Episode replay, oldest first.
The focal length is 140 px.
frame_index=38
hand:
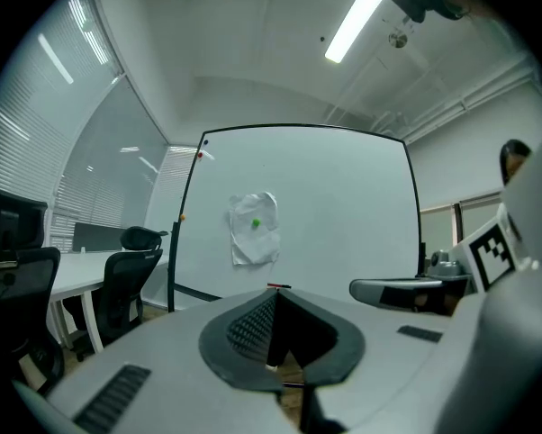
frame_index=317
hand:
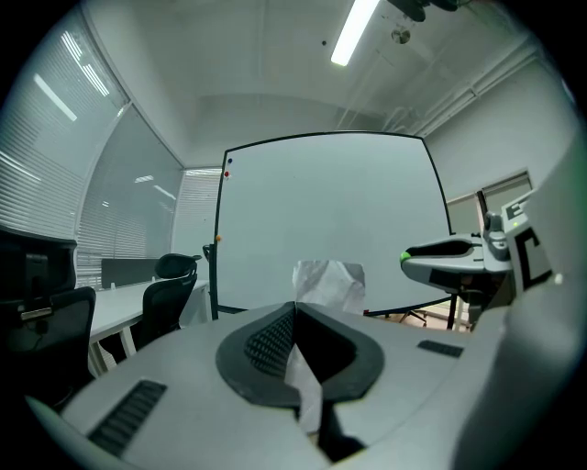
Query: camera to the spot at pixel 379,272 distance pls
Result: Approx. 0.504 metres
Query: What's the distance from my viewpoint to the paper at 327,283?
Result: Approx. 0.139 metres
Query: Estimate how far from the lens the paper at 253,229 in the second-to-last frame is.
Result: Approx. 0.556 metres
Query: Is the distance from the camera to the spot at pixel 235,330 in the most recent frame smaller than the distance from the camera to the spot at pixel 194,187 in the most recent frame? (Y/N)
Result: Y
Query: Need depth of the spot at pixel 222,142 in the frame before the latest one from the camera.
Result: Approx. 0.682 metres
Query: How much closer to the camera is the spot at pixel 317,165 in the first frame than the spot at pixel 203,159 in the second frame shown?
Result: 1.161 metres
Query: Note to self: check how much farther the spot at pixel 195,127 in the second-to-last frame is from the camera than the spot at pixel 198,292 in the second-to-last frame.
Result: Approx. 1.258 metres
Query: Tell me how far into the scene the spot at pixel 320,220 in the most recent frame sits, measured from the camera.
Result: Approx. 0.571 metres
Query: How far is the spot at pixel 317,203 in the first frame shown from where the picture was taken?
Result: Approx. 0.536 metres
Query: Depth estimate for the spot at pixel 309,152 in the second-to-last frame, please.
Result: Approx. 0.588 metres
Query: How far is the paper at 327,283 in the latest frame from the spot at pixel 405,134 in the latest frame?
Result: Approx. 0.947 metres
